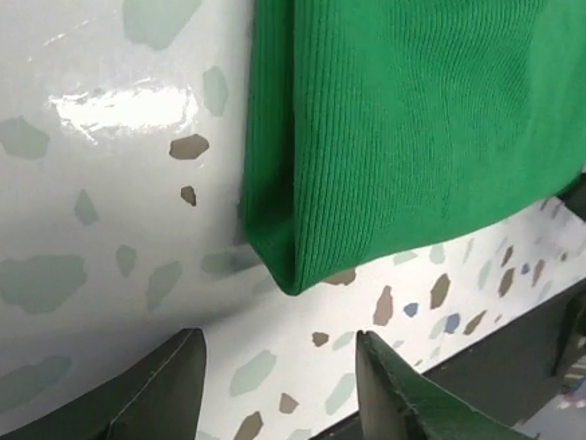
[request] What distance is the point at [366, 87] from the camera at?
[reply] About 12.6 cm.
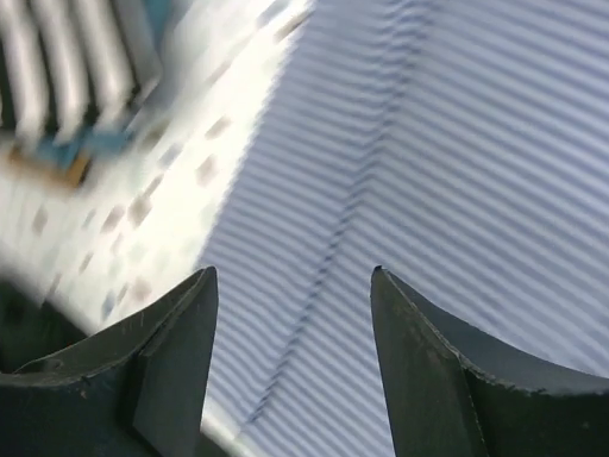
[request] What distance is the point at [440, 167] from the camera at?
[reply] About 30.8 cm.
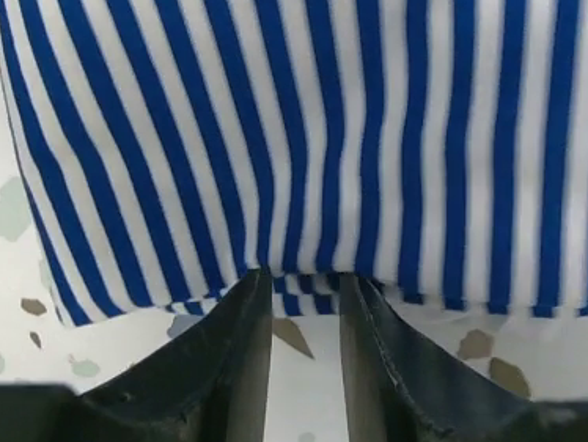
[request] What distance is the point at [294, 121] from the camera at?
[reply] About 14.9 cm.
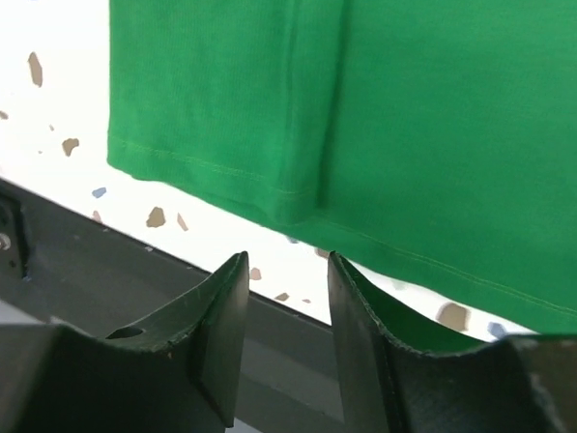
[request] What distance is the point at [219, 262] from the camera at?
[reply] About 22.8 cm.
